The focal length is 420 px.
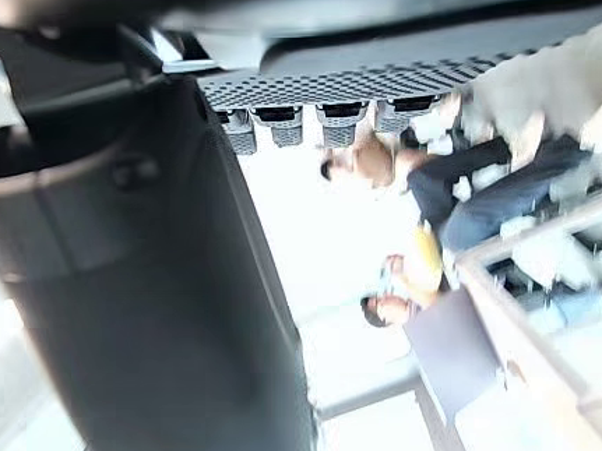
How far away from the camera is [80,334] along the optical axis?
2.34 inches

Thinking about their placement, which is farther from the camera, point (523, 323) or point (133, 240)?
point (523, 323)

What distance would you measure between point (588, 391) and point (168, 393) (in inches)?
31.09

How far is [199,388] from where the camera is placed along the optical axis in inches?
2.63

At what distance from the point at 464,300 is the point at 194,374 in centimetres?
128.3

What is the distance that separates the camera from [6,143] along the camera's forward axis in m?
0.053

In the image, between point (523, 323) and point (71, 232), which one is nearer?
point (71, 232)

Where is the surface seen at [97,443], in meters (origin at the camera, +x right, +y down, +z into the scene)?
(-0.032, 0.034, 0.067)

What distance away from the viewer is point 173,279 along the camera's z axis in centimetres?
6.2

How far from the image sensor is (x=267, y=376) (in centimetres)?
7.3

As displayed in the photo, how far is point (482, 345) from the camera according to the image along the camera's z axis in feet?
4.153

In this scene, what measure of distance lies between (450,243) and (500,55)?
1437 mm

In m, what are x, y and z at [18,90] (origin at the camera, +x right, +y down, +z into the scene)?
(-0.033, -0.016, 0.050)

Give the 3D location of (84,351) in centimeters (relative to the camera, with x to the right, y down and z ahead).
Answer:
(-3.1, 1.8, 6.0)

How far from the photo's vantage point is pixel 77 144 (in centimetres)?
5.1

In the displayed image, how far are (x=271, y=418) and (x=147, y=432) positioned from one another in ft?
0.067

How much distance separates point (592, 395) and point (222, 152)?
2.600ft

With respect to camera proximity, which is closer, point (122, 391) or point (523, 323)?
point (122, 391)

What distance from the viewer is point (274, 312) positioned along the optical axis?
0.077 meters

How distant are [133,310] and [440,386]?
1362 mm

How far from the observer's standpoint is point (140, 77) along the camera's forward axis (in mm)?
52
